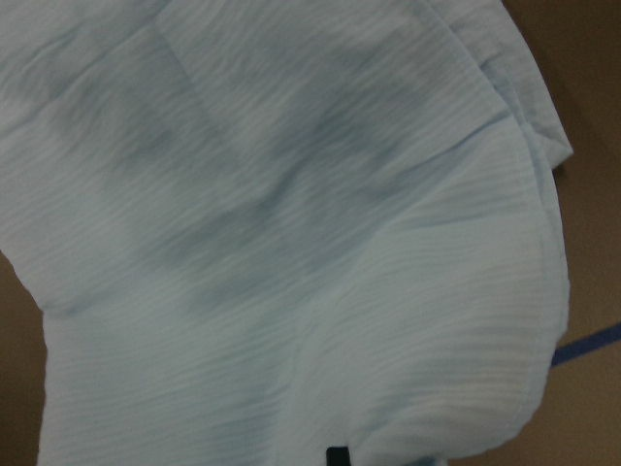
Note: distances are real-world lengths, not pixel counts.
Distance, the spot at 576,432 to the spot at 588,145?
175 millimeters
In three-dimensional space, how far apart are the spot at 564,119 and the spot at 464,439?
176 millimeters
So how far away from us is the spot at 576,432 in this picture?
276 millimeters
